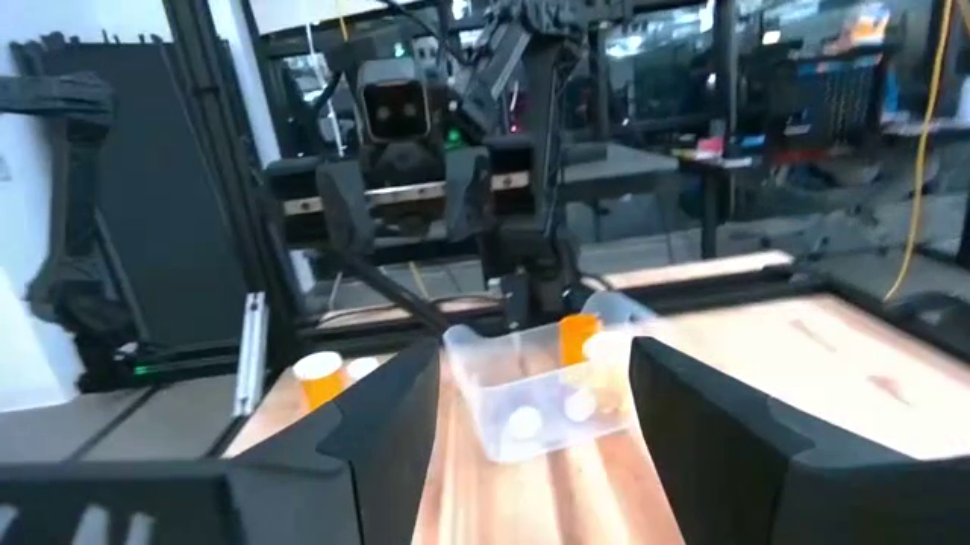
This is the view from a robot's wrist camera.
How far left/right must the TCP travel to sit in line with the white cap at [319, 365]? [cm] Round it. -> left 19 cm
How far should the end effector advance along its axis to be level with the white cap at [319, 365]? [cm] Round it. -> 34 cm
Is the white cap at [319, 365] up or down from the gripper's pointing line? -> down
